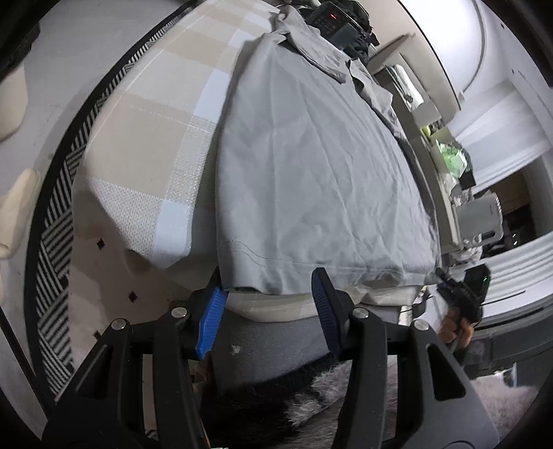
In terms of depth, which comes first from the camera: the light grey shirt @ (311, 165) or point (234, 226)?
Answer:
Point (234, 226).
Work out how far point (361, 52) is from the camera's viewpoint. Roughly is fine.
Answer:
Close to 1084 millimetres.
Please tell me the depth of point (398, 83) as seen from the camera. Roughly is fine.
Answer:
Depth: 1962 millimetres.
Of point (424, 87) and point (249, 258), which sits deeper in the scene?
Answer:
Point (424, 87) is the more distant one.
